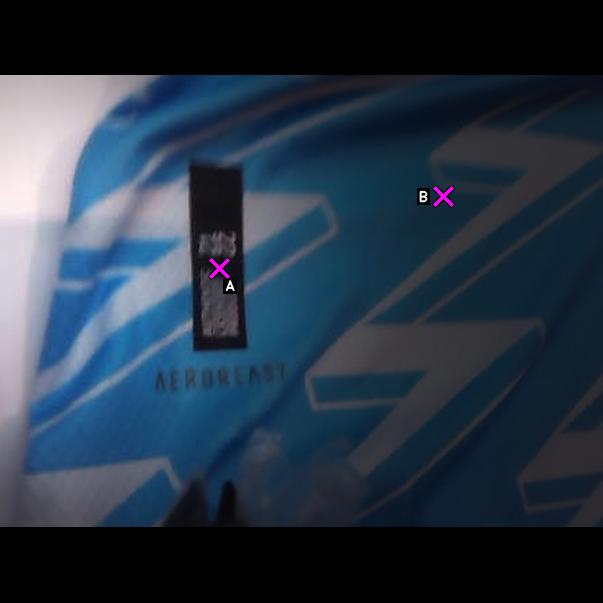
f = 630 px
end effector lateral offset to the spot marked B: right 2.6 in
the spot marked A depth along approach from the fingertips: 3.4 in
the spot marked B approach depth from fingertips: 5.4 in
